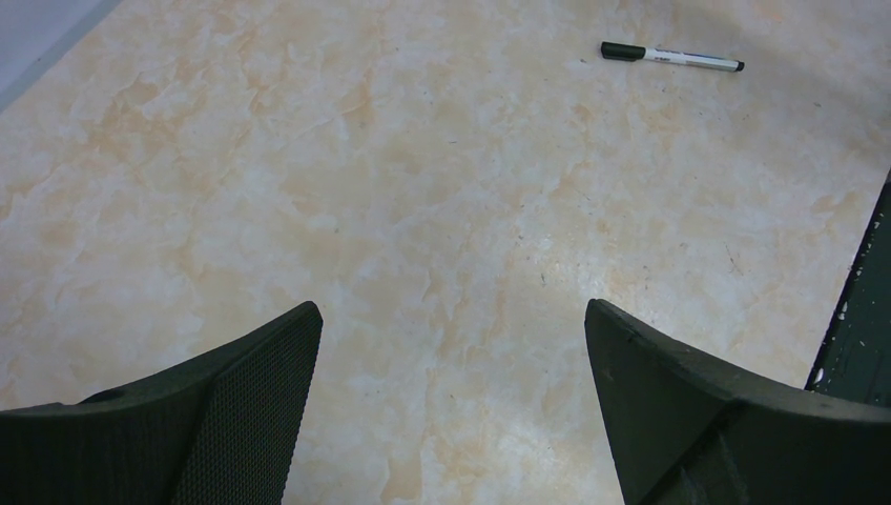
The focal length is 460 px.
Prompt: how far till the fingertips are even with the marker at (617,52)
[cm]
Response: 34.8

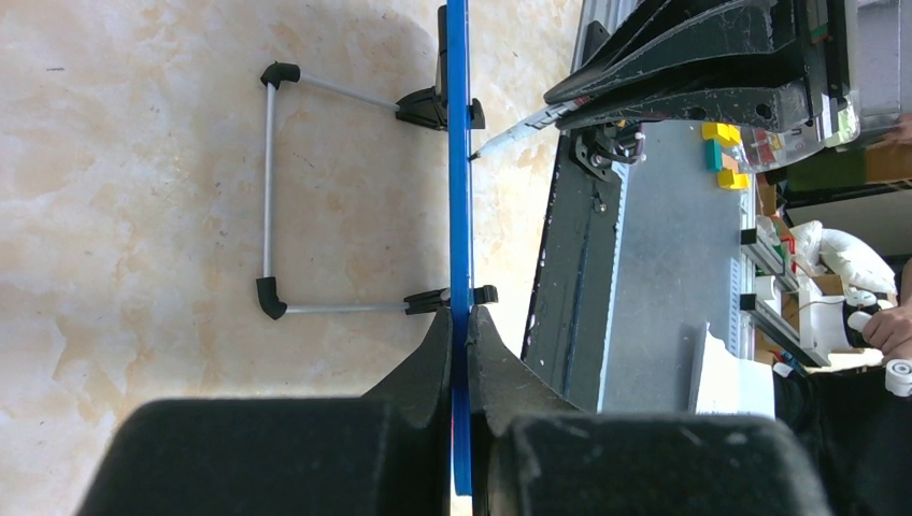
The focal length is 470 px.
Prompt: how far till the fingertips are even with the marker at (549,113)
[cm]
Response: 15.5

